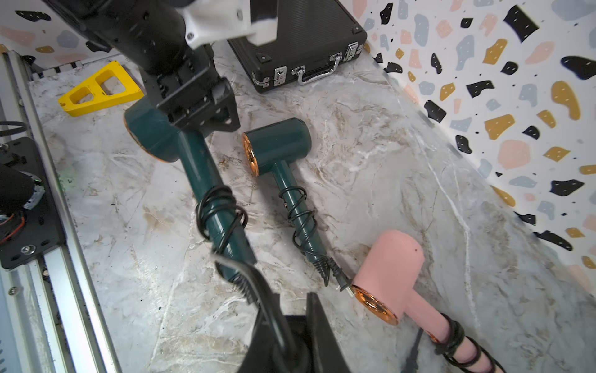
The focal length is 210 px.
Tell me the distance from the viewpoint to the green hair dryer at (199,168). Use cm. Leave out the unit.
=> 21.2
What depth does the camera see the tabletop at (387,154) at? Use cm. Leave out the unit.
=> 45.7
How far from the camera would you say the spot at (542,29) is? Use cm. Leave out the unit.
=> 33.3
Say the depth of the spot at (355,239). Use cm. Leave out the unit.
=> 38.1
